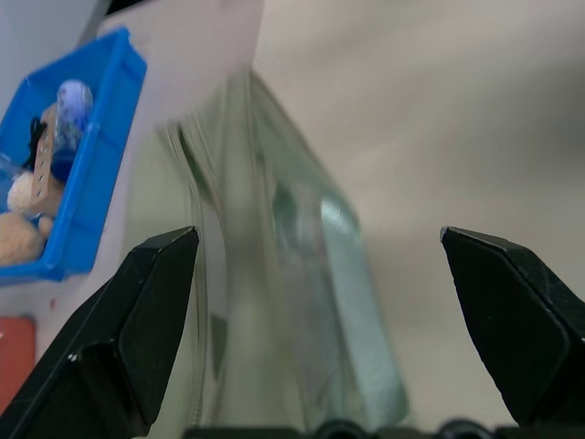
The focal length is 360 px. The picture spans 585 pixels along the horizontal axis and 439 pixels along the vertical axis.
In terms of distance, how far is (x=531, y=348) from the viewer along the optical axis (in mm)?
66

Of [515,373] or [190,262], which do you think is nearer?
[515,373]

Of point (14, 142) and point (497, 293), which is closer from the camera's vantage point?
point (497, 293)

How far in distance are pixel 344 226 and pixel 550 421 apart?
0.725 feet

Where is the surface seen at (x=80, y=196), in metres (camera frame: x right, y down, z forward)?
(-0.234, -0.028, 0.396)

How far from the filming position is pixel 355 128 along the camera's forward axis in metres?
0.322

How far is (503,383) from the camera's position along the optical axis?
0.245 ft

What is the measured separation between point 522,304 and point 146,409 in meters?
0.074

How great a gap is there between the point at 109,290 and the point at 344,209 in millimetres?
236

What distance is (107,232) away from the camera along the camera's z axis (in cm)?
41.8

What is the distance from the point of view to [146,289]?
68 millimetres

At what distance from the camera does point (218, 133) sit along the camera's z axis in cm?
40.1

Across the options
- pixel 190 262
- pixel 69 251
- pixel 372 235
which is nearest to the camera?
pixel 190 262

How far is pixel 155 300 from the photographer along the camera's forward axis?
7.2 centimetres

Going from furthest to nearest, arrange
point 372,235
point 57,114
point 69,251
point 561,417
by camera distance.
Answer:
point 57,114, point 69,251, point 372,235, point 561,417

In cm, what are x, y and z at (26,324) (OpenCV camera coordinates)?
(-29.4, 11.4, 39.5)

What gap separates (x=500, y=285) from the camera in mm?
76

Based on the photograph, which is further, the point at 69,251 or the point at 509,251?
the point at 69,251

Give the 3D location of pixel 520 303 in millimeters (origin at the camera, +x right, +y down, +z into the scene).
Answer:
(44, 16, 69)

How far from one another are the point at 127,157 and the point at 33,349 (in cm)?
24.4

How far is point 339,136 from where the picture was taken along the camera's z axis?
0.325 m

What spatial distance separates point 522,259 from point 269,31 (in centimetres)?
44.7

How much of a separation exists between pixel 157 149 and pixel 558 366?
1.475 feet
